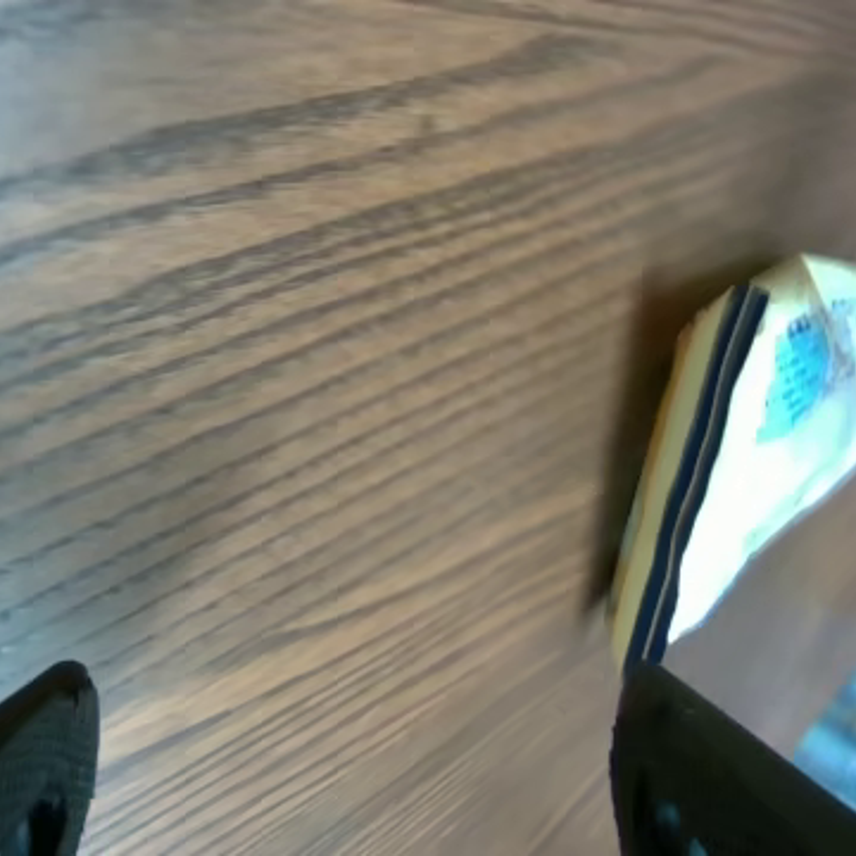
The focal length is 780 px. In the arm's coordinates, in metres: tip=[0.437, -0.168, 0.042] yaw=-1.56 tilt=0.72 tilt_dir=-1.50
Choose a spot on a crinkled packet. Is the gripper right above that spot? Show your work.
Crinkled packet: at (804, 355)
Going straight down, the gripper lands at: (130, 530)
Gap right in the picture ≈ 0.223 m
Gap up in the picture ≈ -0.008 m (measured in the arm's xy plane; from this camera angle, the point appears above the landing spot)
Picture right, in the arm's axes = (cos(yaw), sin(yaw)) = (cos(-1.56), sin(-1.56)) = (0.011, -1.000)
Picture up, in the arm's axes = (-sin(yaw), cos(yaw)) = (1.000, 0.011)
Move = gap right × picture right + gap up × picture up = 0.223 × (0.011, -1.000) + (-0.008) × (1.000, 0.011) = (-0.006, -0.223) m
Goal = tip + move = (0.437, -0.168) + (-0.006, -0.223) = (0.431, -0.391) m
Distance to move = √((-0.006)² + (-0.223)²) = 0.223 m
Lined up (within 0.02 m)? 0.223 ≥ 0.02, so no
